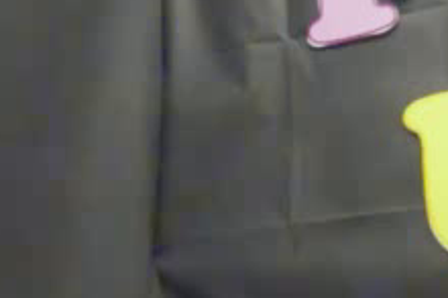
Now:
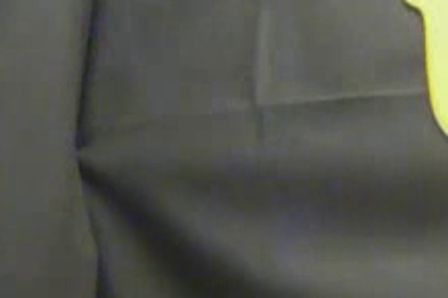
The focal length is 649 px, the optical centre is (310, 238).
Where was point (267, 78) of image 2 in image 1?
[300, 198]
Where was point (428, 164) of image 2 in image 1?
[432, 266]
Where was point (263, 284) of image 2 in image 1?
out of view
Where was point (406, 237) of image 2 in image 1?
out of view
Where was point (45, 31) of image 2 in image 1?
[119, 165]
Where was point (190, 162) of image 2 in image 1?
[242, 269]
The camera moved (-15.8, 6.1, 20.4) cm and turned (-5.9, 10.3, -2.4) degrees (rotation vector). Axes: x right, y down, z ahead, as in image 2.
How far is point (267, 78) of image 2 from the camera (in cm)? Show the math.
Same point in image 1: (300, 198)
Lens distortion: too large to triangulate
Depth ≈ 93.7 cm
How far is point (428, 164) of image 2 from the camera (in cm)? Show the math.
Same point in image 1: (432, 266)
Lens distortion: too large to triangulate
Depth ≈ 86.4 cm
